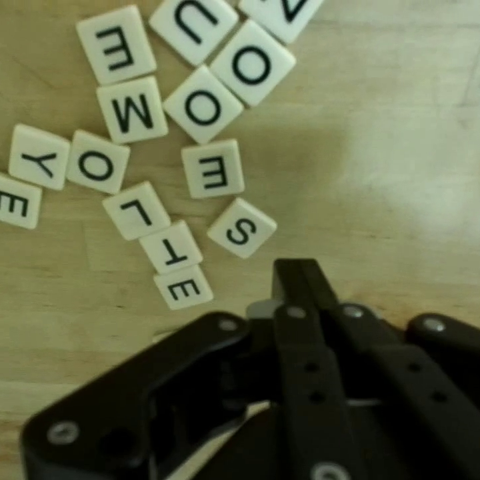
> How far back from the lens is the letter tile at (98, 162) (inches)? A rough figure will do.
6 in from the camera.
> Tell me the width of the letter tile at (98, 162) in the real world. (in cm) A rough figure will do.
Maybe 2 cm.
